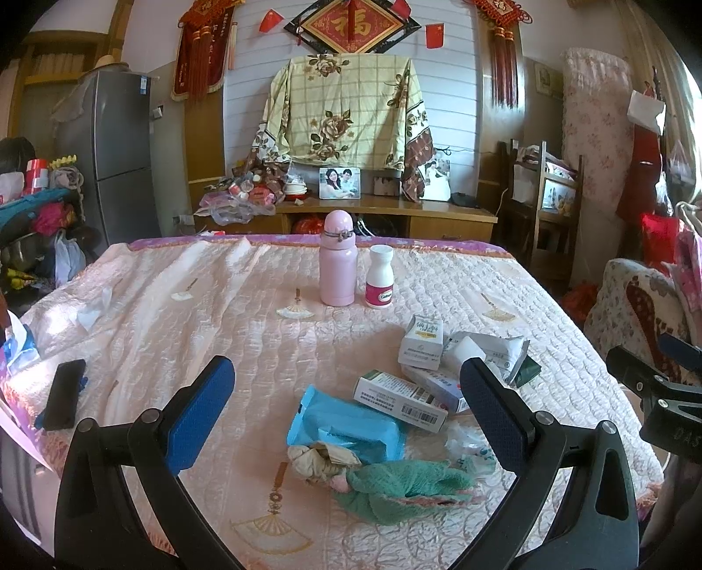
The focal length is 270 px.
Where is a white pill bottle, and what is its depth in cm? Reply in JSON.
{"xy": [380, 277], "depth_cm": 45.8}
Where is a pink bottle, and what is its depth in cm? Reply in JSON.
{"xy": [337, 259], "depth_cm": 44.4}
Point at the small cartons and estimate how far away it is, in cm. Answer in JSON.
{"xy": [402, 399], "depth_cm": 25.7}
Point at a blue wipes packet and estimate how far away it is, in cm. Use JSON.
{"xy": [347, 428], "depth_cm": 24.4}
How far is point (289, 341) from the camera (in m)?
0.403
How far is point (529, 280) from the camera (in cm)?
59.2
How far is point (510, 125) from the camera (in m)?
1.361
